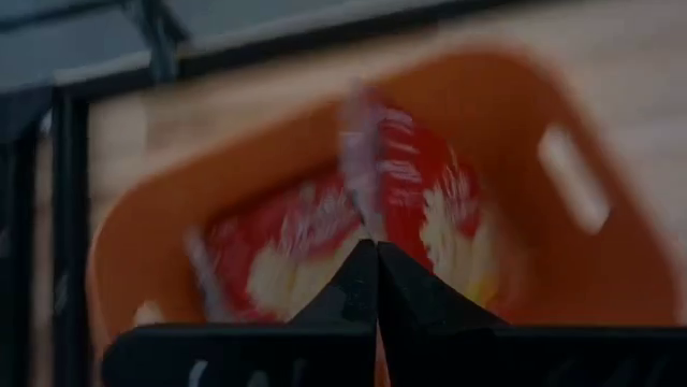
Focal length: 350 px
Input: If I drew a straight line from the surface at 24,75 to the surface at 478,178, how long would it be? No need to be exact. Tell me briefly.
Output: Estimated: 45 centimetres.
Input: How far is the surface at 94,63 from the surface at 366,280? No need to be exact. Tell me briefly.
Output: That's roughly 40 centimetres.
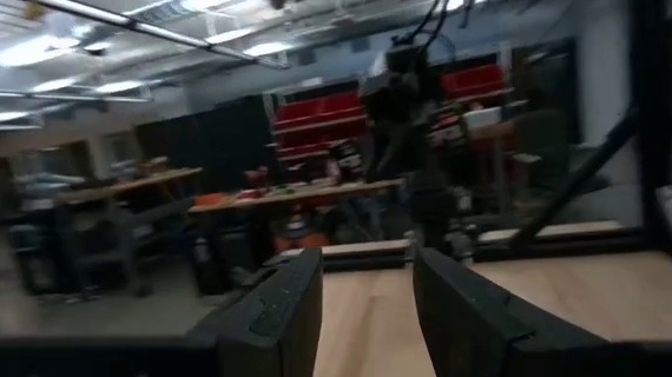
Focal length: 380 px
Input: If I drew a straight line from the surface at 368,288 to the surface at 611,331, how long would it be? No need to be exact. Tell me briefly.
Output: Estimated: 37 centimetres.
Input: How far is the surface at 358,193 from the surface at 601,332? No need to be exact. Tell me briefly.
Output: That's roughly 250 centimetres.
